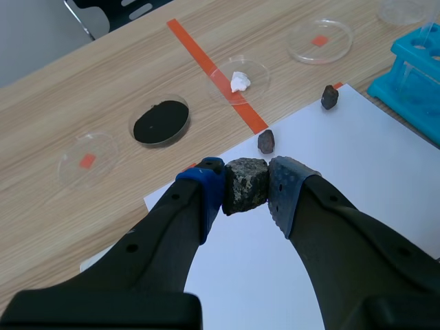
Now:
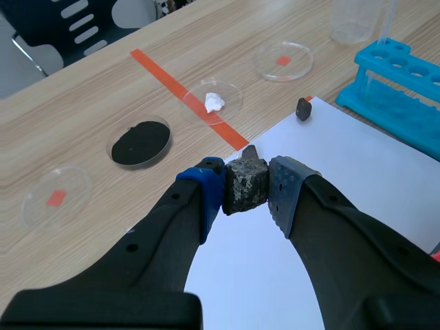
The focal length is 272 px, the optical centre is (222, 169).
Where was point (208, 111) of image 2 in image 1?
[233, 91]
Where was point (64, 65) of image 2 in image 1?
[109, 29]
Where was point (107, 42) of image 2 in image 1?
[152, 7]
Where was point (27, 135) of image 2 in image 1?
[68, 100]
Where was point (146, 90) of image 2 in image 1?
[177, 63]
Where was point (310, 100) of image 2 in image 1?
[339, 88]
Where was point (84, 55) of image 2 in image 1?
[130, 19]
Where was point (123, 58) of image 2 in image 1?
[159, 28]
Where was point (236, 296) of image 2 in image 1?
[231, 272]
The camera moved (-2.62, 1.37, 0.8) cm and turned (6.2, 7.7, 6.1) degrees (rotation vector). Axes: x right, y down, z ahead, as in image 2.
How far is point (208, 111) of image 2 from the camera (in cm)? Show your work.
Same point in image 1: (233, 91)
Lens distortion: small
Without the rotation = (233, 91) rotated by (-6.2, -7.7, -6.1) degrees = (190, 123)
Parallax in x = 190 − 208 = -18 px
Pixels from centre = 190 − 222 = -32 px
Depth = (focal length × move right − pixels from centre × move ahead) / parallax = (272 × (-2.62) − (-32) × 0.8) / (-18) = (-712.64 − (-25.6)) / (-18) = -687.04 / (-18) = 38.2 cm
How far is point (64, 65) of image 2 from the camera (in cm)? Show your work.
Same point in image 1: (109, 29)
Lens distortion: small
Without the rotation = (109, 29) rotated by (-6.2, -7.7, -6.1) degrees = (57, 71)
Parallax in x = 57 − 64 = -7 px, too small to triangulate
Estimated depth ≈ 104.4 cm
